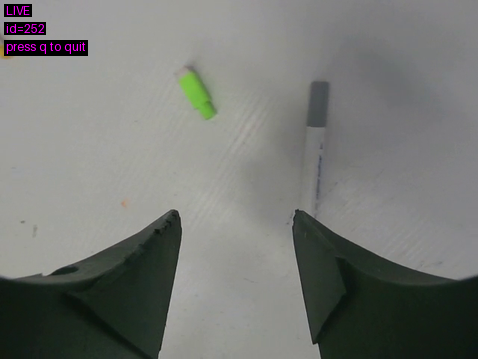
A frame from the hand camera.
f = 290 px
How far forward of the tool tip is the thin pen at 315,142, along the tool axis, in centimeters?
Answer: Approx. 7.4 centimetres.
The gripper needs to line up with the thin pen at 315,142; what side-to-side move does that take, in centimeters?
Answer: 5.6 centimetres to the right.
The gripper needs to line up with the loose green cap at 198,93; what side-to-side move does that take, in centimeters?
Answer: 2.9 centimetres to the left.
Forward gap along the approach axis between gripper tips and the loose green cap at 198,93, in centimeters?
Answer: Approx. 10.3 centimetres.
